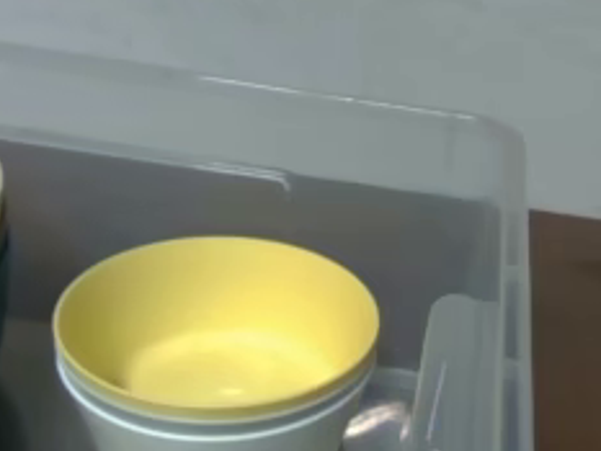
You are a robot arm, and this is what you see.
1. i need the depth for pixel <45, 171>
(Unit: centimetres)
39.8
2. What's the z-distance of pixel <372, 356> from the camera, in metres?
0.304
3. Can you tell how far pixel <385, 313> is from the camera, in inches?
15.1
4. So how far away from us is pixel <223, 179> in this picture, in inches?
15.0
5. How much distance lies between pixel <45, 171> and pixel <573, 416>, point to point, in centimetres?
26.4
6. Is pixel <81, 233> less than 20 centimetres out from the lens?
no
